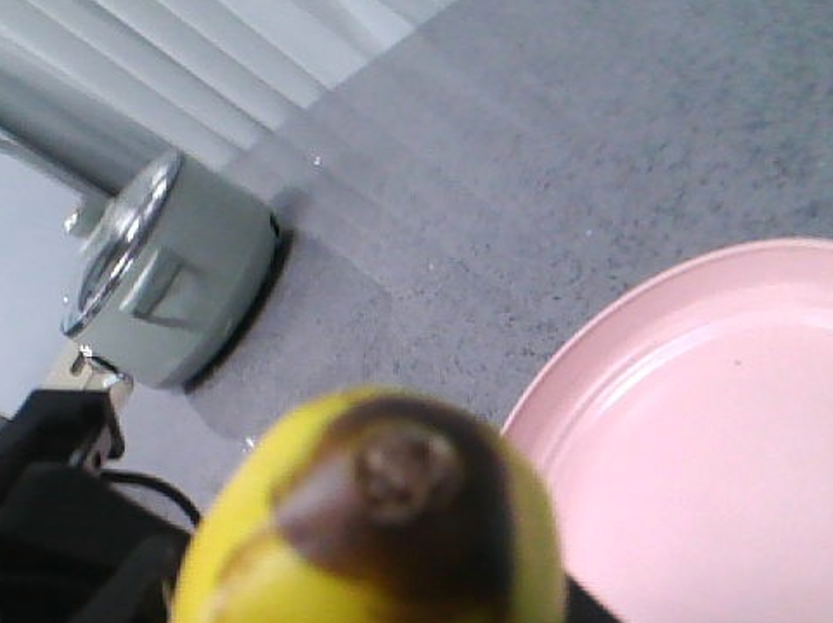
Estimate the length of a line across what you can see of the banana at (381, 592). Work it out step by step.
Physical size ~ 3.4 cm
Endpoints: (175, 592), (563, 592)
Size in pixels = 563 - 175 = 388 px
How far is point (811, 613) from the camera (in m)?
0.256
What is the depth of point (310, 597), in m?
0.067
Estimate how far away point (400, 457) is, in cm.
7.0
